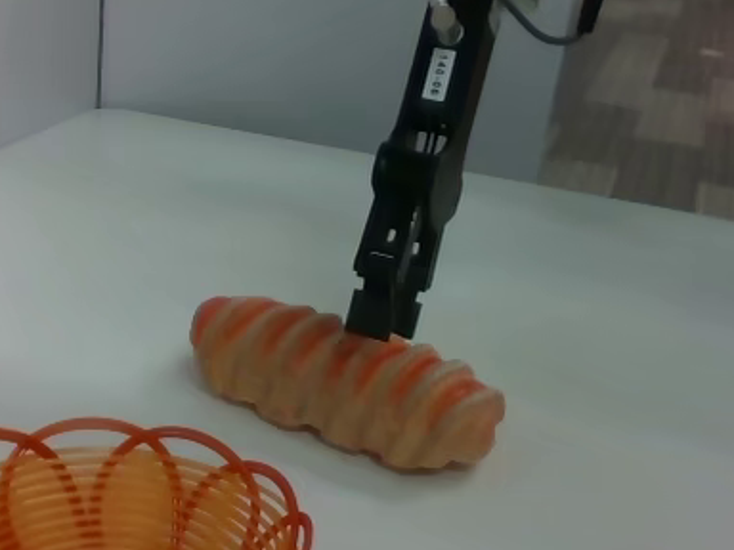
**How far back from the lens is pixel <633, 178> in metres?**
roughly 2.555 m

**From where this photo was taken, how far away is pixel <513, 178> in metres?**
roughly 0.923 m

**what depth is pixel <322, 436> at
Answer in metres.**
roughly 0.469 m

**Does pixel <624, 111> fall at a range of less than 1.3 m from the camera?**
no

